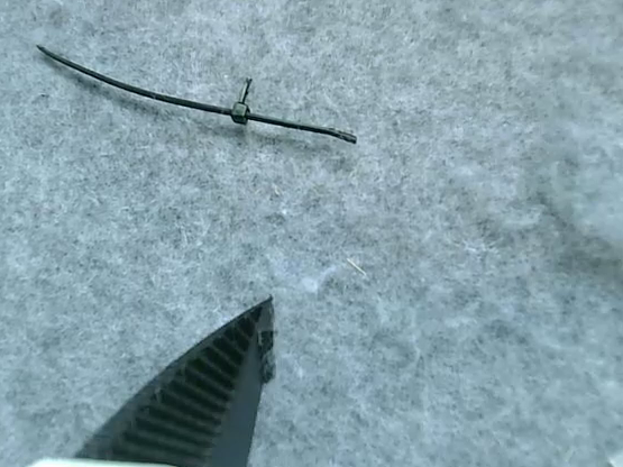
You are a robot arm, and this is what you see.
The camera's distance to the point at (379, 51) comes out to 14.7 centimetres.
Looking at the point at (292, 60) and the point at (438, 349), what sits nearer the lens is the point at (438, 349).
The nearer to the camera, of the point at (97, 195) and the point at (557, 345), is the point at (557, 345).
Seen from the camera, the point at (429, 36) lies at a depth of 14.5 centimetres.
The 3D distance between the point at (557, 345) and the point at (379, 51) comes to 9.2 centimetres.
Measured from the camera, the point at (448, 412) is 12.9 centimetres away.
